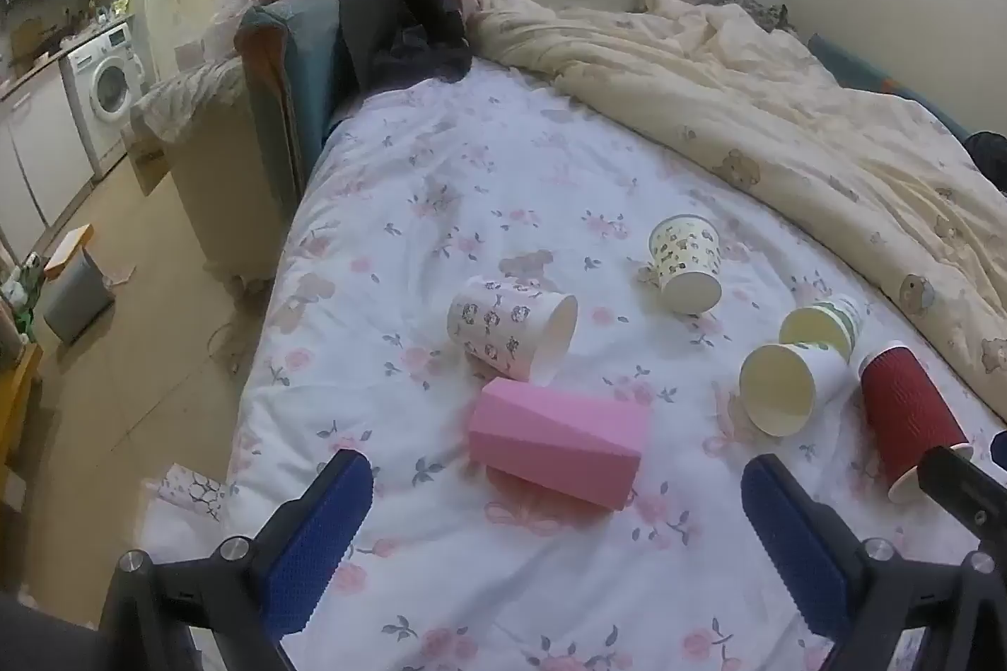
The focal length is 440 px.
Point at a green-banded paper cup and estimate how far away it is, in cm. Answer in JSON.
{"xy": [824, 322], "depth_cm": 31.9}
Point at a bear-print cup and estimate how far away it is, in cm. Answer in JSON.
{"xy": [684, 262], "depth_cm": 35.4}
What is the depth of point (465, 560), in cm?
21.8
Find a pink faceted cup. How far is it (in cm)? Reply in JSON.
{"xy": [559, 450], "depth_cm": 22.8}
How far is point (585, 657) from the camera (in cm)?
18.8
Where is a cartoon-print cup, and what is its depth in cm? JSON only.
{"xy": [510, 325], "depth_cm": 27.3}
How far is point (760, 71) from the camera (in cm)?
86.3
